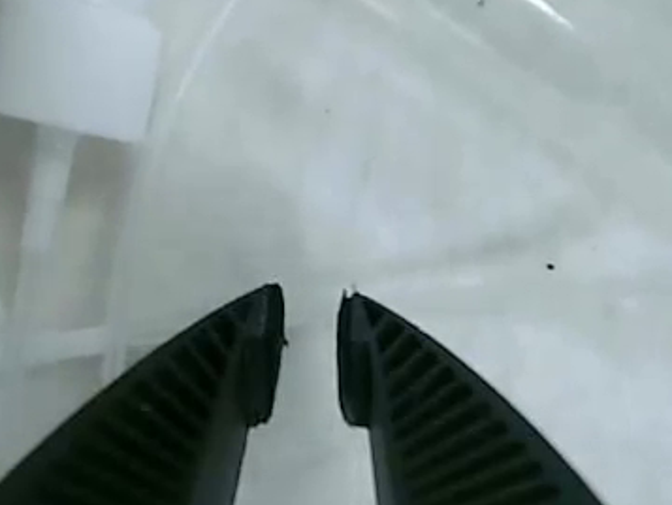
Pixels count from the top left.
Query: the depth at the spot at pixel (552, 32) (inches)? Return JSON.
Result: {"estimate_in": 6}
Query: Give the depth of the spot at pixel (633, 317) relative to the camera. (Unit: inches) Return JSON.
Result: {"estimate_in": 6}
Query: Between the spot at pixel (53, 451) and the spot at pixel (341, 168), which is further from where the shot was taken? Return JSON.
Result: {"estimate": "spot at pixel (341, 168)"}
Query: Depth of the spot at pixel (486, 490) from the viewer (inches)? Return JSON.
Result: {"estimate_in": 4}
Query: Depth of the spot at pixel (657, 253) from the viewer (inches)? Return JSON.
Result: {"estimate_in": 6}
Query: what is distance of the spot at pixel (64, 74) to the camera
(Unit: inches) Return JSON.
Result: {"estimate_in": 5}
